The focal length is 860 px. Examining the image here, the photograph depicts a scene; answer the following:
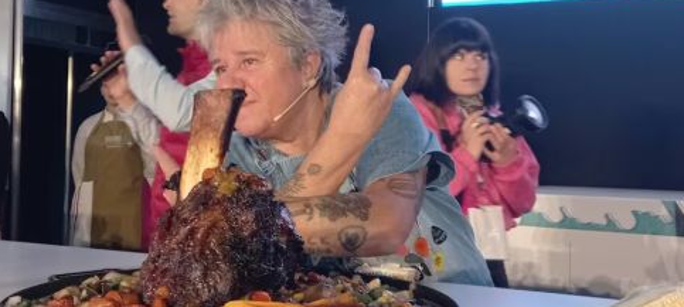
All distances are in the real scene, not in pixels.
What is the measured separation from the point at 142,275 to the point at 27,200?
307cm

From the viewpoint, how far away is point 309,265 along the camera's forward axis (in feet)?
5.49

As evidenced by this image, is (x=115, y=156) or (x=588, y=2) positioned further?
(x=115, y=156)

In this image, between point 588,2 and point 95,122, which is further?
point 95,122

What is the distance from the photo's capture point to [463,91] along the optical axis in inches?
130

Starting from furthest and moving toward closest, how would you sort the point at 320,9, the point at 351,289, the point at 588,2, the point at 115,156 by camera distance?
1. the point at 115,156
2. the point at 588,2
3. the point at 320,9
4. the point at 351,289

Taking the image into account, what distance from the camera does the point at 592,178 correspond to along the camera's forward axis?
321 centimetres

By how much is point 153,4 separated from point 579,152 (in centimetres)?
218

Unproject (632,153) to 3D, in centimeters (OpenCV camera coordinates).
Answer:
(104, 0, 312)

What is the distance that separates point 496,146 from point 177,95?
1248mm

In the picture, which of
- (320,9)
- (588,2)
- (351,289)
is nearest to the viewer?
(351,289)

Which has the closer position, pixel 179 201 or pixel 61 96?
pixel 179 201

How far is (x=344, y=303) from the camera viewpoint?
1076 millimetres

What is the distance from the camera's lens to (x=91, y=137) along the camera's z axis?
3832 mm

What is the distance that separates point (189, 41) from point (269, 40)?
139 cm

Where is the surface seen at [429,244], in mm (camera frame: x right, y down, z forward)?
(211, 218, 2092)

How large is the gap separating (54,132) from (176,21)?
0.79 meters

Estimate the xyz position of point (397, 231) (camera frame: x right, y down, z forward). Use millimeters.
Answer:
(109, 154, 1709)

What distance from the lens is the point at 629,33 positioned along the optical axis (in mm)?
3104

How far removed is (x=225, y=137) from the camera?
126 cm

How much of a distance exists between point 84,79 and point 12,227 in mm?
776

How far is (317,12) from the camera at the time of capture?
2377 millimetres

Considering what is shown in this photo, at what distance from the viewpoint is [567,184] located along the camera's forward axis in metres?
3.24
